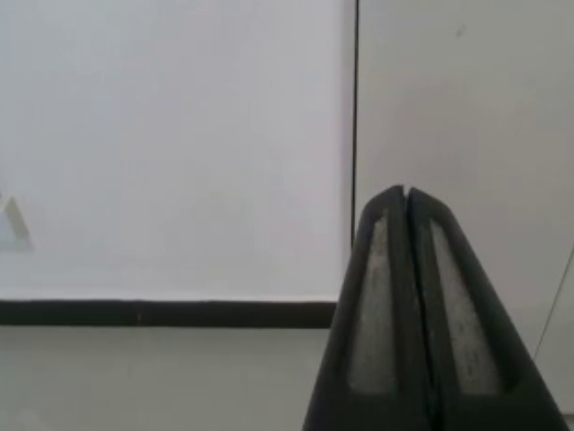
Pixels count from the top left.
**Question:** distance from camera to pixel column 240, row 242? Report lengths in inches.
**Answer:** Around 35.3 in

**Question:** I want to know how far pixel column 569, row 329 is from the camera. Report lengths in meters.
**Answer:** Around 0.624 m

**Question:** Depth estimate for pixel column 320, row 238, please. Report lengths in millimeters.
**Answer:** Around 879 mm

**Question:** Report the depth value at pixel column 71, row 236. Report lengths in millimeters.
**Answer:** Around 911 mm

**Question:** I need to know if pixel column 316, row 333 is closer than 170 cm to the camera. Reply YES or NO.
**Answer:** YES

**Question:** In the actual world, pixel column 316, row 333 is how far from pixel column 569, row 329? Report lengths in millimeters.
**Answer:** Around 437 mm

